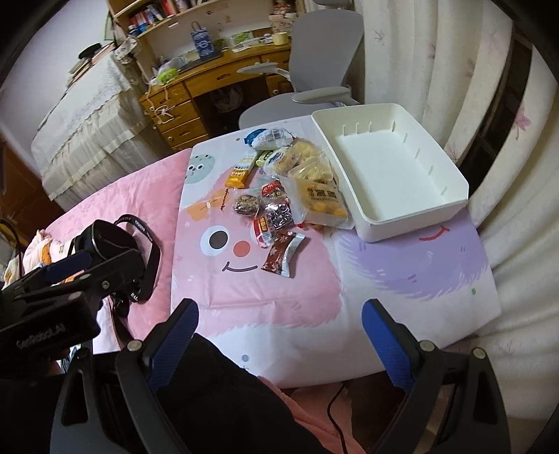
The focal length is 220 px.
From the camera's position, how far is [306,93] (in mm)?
579

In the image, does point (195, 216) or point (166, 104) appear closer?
point (195, 216)

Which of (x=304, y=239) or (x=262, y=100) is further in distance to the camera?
(x=262, y=100)

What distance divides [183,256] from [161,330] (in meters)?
0.368

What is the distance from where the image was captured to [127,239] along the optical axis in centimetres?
60.6

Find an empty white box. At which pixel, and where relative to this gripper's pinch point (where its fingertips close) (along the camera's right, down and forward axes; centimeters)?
(412, 223), offset (21.9, -6.4, 17.6)

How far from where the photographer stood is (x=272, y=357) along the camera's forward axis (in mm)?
305

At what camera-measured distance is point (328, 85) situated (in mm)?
725

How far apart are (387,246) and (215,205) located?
0.368 m

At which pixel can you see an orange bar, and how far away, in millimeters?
(237, 174), 465 millimeters

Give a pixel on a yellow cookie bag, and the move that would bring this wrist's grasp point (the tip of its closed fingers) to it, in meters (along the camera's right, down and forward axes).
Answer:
[321,200], offset (0.067, -0.101, 0.210)

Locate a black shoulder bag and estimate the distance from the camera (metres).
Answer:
(109, 239), 0.514 metres

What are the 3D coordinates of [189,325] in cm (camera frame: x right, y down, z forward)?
(-5.1, 4.8, 10.5)

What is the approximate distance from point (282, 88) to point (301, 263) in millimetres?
1246

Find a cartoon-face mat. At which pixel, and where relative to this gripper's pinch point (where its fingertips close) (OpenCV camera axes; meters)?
(314, 297), offset (0.055, 0.056, 0.207)

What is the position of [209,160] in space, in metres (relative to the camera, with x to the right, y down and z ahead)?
(-0.199, -0.222, 0.542)

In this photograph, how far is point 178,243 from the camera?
1.441 ft

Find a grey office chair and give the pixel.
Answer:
[324, 52]

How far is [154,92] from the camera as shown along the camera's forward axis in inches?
37.06

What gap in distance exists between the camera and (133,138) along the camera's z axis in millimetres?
1112

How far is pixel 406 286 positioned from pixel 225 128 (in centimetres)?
185.3

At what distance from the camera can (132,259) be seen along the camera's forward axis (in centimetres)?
11.7

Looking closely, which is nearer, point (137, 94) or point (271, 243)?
point (271, 243)
